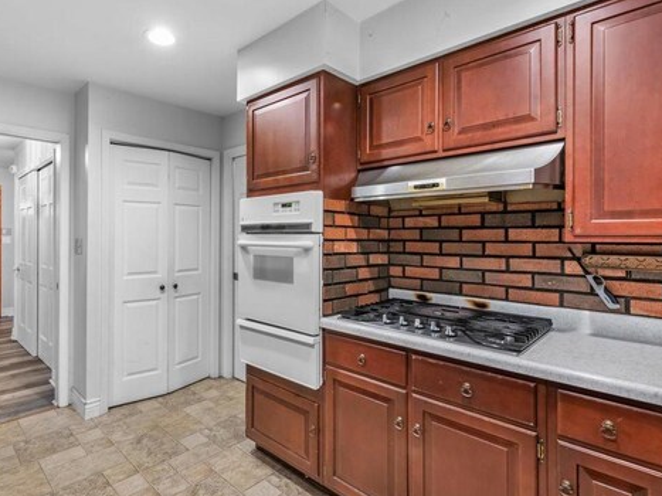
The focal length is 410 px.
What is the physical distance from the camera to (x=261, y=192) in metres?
2.33

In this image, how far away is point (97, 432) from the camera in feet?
8.47

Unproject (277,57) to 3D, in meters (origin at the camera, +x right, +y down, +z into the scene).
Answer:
(-0.30, -1.04, 2.19)

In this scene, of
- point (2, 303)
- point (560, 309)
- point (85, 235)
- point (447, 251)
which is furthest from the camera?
point (2, 303)

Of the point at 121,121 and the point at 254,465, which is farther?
the point at 121,121

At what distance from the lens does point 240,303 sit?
2.35 meters

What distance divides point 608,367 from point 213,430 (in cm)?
231

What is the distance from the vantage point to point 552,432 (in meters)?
1.41

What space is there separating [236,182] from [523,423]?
2814 millimetres

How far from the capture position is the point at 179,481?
7.02 ft

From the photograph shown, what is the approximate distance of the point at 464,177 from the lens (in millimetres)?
1722

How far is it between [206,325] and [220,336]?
0.18 m

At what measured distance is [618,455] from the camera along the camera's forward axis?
1303 millimetres

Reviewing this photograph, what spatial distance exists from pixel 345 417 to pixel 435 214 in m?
1.17

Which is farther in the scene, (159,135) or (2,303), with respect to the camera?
(2,303)

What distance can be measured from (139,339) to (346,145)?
226cm

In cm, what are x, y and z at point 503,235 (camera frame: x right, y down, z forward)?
(83, -6, 210)

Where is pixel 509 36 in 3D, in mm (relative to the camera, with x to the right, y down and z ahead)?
(725, -877, 1763)

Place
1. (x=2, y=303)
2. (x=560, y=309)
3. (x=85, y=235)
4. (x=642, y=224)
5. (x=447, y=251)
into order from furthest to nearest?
(x=2, y=303) > (x=85, y=235) > (x=447, y=251) > (x=560, y=309) > (x=642, y=224)

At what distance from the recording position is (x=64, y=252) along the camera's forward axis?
2896mm

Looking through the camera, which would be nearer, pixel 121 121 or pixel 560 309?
pixel 560 309

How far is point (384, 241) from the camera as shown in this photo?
249 centimetres

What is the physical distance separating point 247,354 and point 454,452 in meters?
1.19
